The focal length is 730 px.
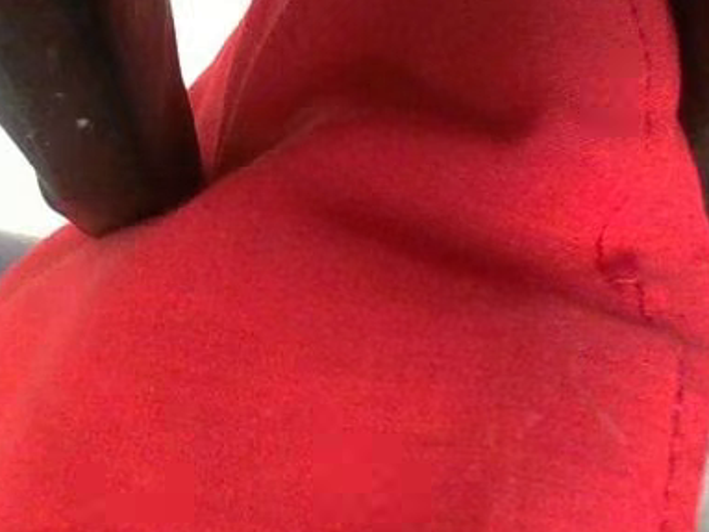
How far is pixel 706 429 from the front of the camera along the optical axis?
0.064m

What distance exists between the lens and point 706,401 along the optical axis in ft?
0.212

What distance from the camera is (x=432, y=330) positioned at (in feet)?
0.195

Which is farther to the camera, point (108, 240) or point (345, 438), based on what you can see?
point (108, 240)

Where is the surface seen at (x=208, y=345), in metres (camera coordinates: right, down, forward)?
(-0.013, 0.007, 0.062)

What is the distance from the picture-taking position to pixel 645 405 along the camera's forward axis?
0.063 meters

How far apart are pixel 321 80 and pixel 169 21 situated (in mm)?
17

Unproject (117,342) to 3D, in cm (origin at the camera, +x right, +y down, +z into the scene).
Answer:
(-2.1, 0.7, 6.5)

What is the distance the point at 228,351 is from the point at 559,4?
4.2 cm

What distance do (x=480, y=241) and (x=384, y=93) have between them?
1.9cm

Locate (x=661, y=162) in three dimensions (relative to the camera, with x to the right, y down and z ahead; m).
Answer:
(0.026, -0.009, 0.063)

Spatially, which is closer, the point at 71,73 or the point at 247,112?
the point at 71,73

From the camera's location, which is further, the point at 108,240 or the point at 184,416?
the point at 108,240

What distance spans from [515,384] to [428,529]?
1.4cm

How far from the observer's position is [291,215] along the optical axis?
6.5 cm

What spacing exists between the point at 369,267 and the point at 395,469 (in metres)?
0.017

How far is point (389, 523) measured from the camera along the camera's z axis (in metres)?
0.059

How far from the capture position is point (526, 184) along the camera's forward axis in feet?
0.200

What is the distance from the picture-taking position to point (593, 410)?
0.063 m

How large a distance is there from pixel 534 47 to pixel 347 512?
43 millimetres

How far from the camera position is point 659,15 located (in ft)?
0.216
